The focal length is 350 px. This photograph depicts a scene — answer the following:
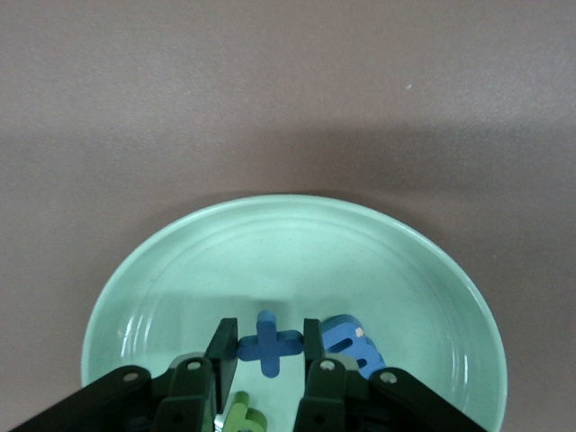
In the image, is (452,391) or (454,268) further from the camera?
(452,391)

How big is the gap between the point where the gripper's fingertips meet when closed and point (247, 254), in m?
0.05

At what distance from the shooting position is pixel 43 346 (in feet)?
0.64

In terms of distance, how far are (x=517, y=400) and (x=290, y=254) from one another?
0.15m

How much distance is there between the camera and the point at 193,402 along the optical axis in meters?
0.09

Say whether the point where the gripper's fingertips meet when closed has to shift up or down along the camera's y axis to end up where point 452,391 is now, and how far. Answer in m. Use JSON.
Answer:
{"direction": "down", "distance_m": 0.026}

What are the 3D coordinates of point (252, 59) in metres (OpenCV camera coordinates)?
(-0.017, -0.071, 0.155)

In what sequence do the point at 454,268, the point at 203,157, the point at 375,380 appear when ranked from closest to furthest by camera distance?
the point at 375,380
the point at 454,268
the point at 203,157

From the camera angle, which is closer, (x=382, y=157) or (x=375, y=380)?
(x=375, y=380)

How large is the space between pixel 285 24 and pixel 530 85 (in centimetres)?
11.2

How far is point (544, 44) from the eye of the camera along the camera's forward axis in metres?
0.15

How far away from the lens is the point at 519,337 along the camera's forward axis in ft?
0.60

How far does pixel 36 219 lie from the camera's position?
0.579ft

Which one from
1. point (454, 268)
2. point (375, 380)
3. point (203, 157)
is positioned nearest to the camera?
point (375, 380)

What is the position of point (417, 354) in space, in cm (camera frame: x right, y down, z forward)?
(6.6, 7.0, 18.1)

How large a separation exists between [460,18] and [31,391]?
11.70 inches

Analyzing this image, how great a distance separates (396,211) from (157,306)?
129mm

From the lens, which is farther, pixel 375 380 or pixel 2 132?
pixel 2 132

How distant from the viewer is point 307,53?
15.4cm

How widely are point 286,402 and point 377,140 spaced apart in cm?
14.8

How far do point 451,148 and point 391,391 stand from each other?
0.366 ft

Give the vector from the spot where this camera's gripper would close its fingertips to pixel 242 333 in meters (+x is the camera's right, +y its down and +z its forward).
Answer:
(-0.015, -0.003, 0.019)

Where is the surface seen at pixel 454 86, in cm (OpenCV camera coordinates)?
(7.3, -5.9, 15.5)

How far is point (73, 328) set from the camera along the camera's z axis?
0.19 meters

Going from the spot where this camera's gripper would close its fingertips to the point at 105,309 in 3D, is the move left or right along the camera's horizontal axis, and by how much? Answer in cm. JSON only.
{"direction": "left", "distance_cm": 7.5}

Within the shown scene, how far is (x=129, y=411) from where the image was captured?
10.3 centimetres

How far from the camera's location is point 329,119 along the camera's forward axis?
160 millimetres
